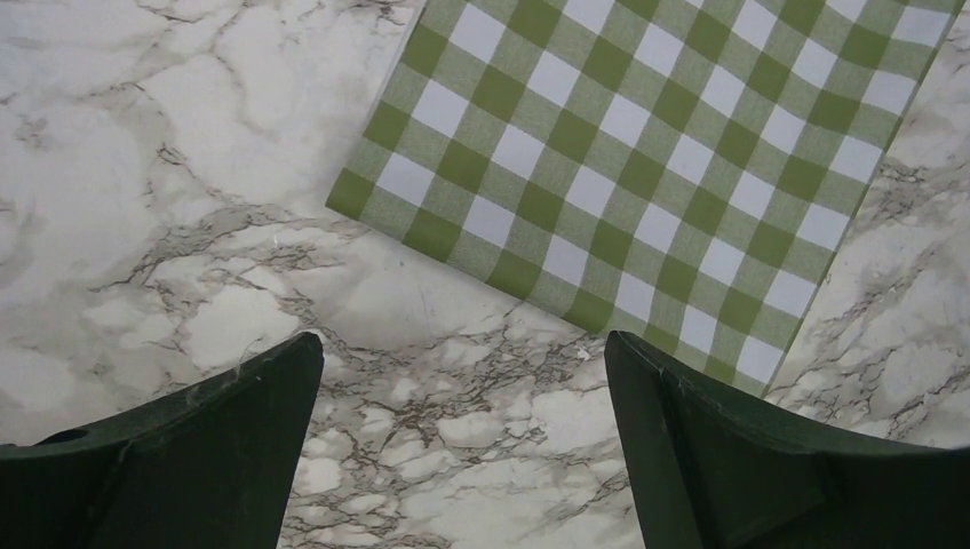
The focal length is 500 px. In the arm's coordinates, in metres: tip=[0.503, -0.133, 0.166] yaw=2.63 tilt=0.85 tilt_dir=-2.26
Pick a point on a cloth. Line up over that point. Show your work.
Cloth: at (621, 149)
Where the gripper would land: (426, 303)
Error right in the picture ≈ 0.118 m
Error up in the picture ≈ 0.092 m
Picture right, in the arm's axes = (cos(yaw), sin(yaw)) = (cos(2.63), sin(2.63)) = (-0.872, 0.490)
Picture up, in the arm's axes = (-sin(yaw), cos(yaw)) = (-0.490, -0.872)
Move = error right × picture right + error up × picture up = 0.118 × (-0.872, 0.490) + 0.092 × (-0.490, -0.872) = (-0.148, -0.022) m
Goal = tip + move = (0.503, -0.133) + (-0.148, -0.022) = (0.355, -0.155) m
Distance to move = √((-0.148)² + (-0.022)²) = 0.150 m
Lined up to begin with (within 0.02 m)? 0.150 ≥ 0.02, so no
